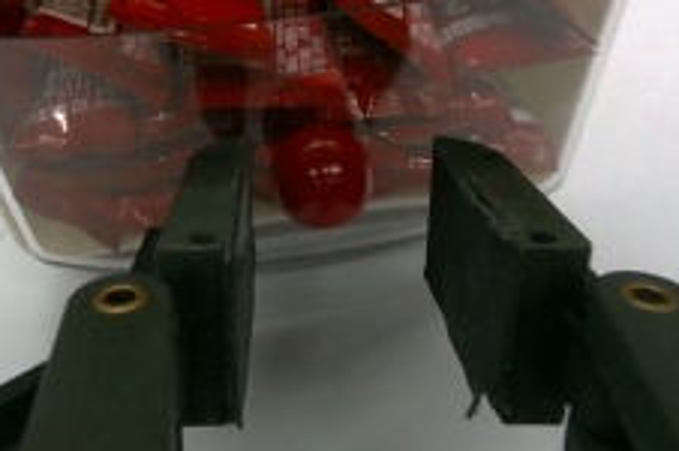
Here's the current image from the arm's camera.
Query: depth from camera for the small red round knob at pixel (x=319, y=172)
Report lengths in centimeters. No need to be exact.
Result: Depth: 9 cm.
